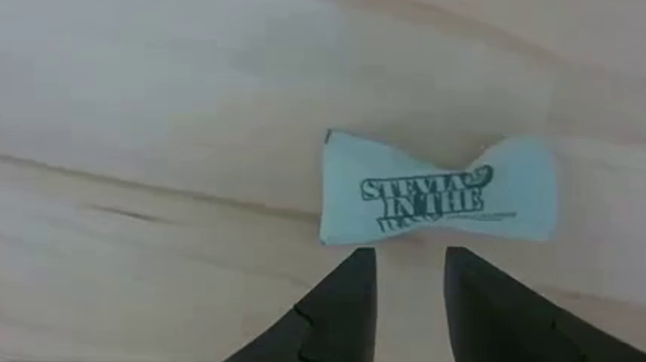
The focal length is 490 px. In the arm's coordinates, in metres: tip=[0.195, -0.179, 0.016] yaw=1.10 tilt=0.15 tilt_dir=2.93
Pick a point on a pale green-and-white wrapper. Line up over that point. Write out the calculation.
Pale green-and-white wrapper: at (390, 196)
Where the gripper would land: (406, 230)
Gap right in the image: about -0.005 m
Gap up in the image: about 0.010 m
Image right, in the arm's axes = (cos(yaw), sin(yaw)) = (cos(1.10), sin(1.10)) = (0.454, 0.891)
Image up, in the arm's axes = (-sin(yaw), cos(yaw)) = (-0.891, 0.454)
Move = gap right * image right + gap up * image up = -0.005 * (0.454, 0.891) + 0.010 * (-0.891, 0.454) = (-0.011, 0.000) m
New position = tip + move = (0.195, -0.179) + (-0.011, 0.000) = (0.184, -0.179) m
Length of the move = sqrt((-0.011)^2 + 0.000^2) = 0.011 m
Lined up to begin with (within 0.02 m)? 0.011 < 0.02, so yes
